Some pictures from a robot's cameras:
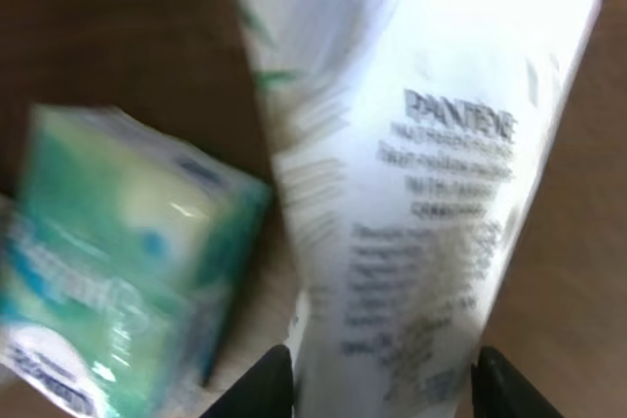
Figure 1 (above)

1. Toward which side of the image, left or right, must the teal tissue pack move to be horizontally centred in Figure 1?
right
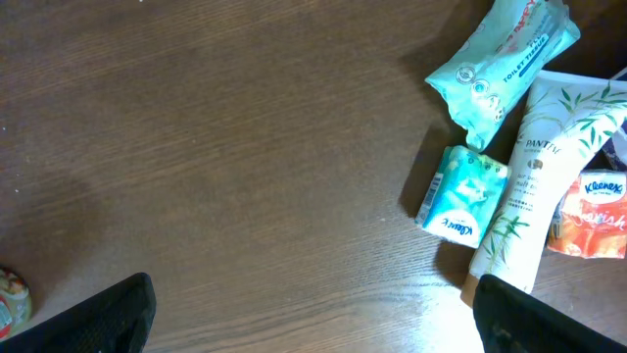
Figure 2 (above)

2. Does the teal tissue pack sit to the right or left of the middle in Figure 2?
right
